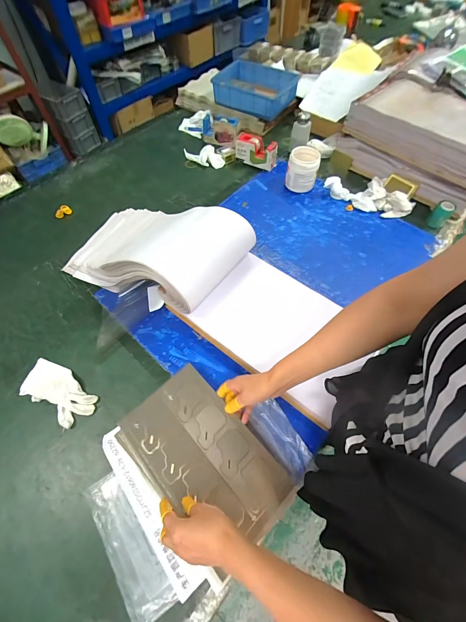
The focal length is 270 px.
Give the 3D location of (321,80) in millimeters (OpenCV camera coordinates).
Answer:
(351, -911, 1069)

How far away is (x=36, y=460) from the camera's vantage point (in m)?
0.527

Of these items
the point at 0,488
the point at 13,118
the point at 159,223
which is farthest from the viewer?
the point at 13,118

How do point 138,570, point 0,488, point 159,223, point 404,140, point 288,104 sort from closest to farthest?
1. point 138,570
2. point 0,488
3. point 159,223
4. point 404,140
5. point 288,104

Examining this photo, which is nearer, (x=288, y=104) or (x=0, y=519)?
(x=0, y=519)

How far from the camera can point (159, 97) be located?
1.896 meters

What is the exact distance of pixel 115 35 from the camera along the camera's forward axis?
148.5 centimetres

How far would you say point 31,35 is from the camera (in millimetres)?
1585

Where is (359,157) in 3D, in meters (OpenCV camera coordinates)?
(0.438, -0.530, 0.934)

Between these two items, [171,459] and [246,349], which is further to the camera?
[246,349]

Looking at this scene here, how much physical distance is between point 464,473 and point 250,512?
1.273 feet

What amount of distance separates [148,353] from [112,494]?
0.901 feet

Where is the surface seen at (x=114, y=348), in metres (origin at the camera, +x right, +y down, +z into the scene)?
(-0.277, 0.087, 0.634)

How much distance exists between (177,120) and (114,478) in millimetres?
1216

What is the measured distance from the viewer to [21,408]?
1.892ft

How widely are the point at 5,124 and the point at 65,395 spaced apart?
1671 millimetres

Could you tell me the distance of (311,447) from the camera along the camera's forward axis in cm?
52.9

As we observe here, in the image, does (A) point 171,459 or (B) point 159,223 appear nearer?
(A) point 171,459

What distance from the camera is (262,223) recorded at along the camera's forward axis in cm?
83.8

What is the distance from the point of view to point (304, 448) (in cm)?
52.6

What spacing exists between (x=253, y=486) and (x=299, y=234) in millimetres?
662

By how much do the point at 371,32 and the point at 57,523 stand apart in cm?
265.0

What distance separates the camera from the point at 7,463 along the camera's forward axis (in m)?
0.528
